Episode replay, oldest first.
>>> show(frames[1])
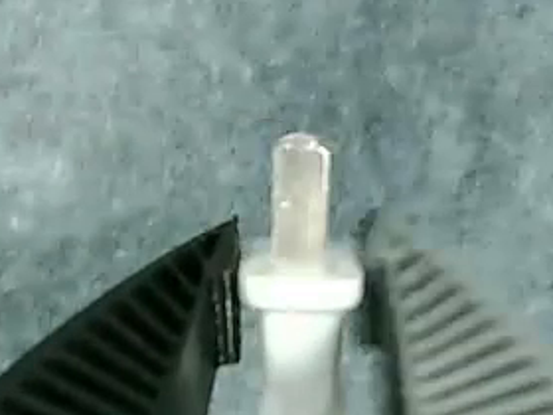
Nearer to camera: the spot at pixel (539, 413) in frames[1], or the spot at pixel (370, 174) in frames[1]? the spot at pixel (539, 413) in frames[1]
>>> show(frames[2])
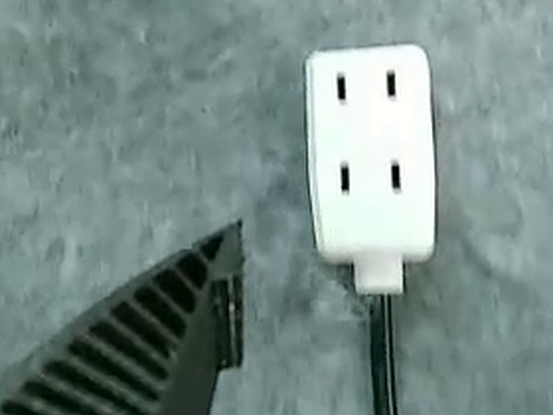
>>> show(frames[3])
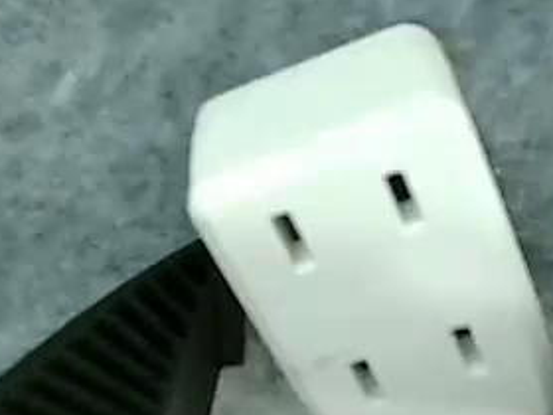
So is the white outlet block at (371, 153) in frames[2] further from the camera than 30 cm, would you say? no
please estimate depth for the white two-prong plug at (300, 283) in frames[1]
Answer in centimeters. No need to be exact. About 12 cm from the camera.
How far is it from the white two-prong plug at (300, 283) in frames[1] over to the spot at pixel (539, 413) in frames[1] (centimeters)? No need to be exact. Straight line: 4 cm.
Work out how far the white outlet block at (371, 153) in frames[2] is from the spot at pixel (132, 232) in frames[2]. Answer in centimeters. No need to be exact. Roughly 7 cm.
